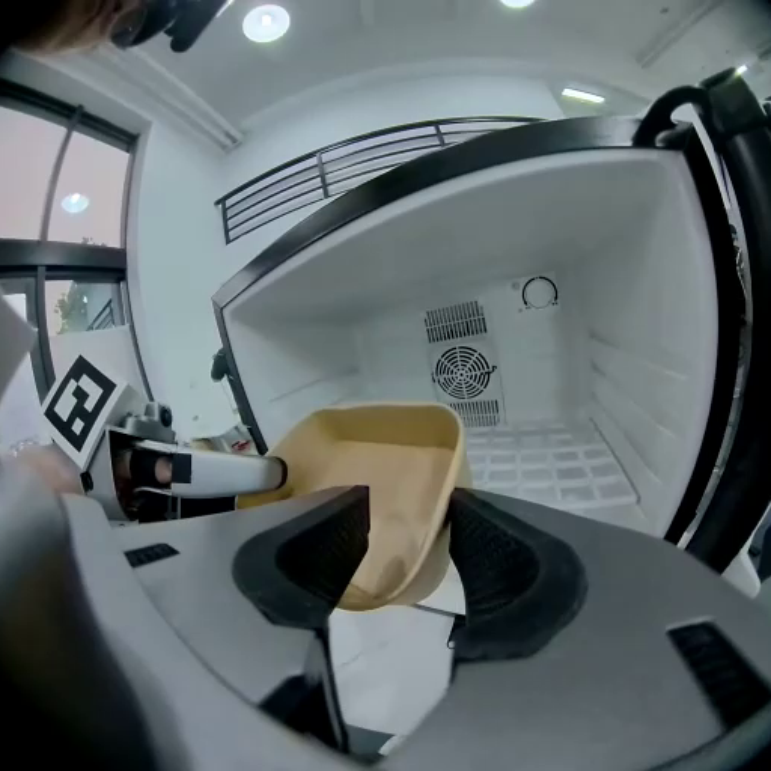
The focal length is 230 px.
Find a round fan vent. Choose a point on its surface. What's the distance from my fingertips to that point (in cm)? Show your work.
Where the fingertips would meet: pixel (394, 488), depth ≈ 10.7 cm
Round fan vent: pixel (461, 371), depth ≈ 32.2 cm
Forward = object depth − fingertip depth = 32.2 − 10.7 = 21.5 cm
Right of the fingertips ≈ 8.2 cm
Down from the fingertips ≈ -6.8 cm
Total distance = √(forward² + right² + down²) = √(21.5² + 8.2² + (-6.8)²) = 24.0 cm
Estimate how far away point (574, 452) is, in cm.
21.9
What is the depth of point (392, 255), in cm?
17.1
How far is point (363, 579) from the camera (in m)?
0.107
